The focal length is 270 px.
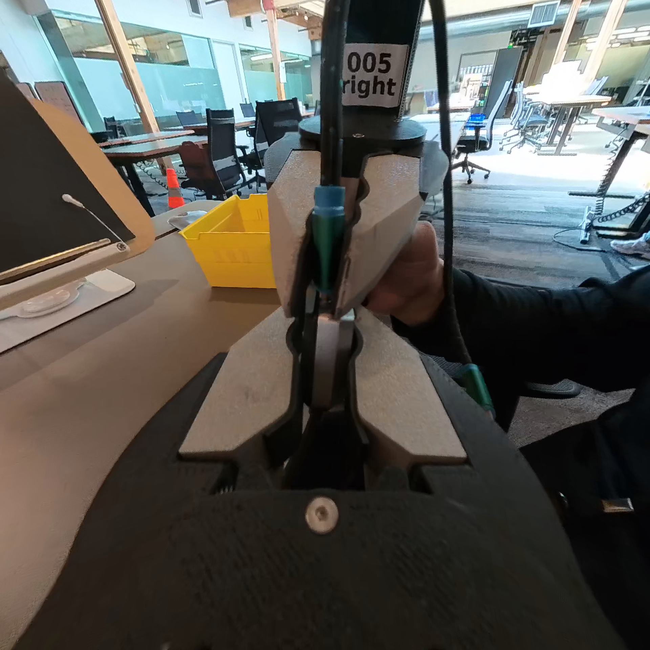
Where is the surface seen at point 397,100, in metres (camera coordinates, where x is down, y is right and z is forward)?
(-0.135, 0.043, 0.163)

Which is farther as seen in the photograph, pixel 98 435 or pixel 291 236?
pixel 98 435

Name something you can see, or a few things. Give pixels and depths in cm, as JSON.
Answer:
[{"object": "stand", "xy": [52, 210], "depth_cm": 37.7}, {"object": "flat grey HDMI switch", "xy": [328, 365], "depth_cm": 9.3}, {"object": "yellow bin", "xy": [236, 242], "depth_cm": 40.6}, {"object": "brown table", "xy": [70, 404], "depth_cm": 30.2}, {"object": "free green plug", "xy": [476, 387], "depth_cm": 15.6}, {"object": "green HDMI plug", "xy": [325, 246], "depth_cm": 9.0}]

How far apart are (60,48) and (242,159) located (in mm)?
4184

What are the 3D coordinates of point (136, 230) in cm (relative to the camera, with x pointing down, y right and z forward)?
(-15.6, -30.9, 44.7)

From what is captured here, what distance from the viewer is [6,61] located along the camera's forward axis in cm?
414.4

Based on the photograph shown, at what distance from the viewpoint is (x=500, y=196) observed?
3.183m

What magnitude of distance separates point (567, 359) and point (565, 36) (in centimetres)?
805.5

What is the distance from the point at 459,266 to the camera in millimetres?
2002

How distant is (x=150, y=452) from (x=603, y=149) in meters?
7.415

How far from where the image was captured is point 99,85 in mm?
4700

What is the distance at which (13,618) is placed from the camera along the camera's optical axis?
0.174m

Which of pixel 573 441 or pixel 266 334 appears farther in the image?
pixel 573 441

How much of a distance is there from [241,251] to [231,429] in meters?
0.389

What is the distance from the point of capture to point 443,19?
0.452 feet

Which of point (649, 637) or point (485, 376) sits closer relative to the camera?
point (649, 637)

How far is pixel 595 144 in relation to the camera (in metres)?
4.935

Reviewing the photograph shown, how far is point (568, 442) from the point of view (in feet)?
0.812
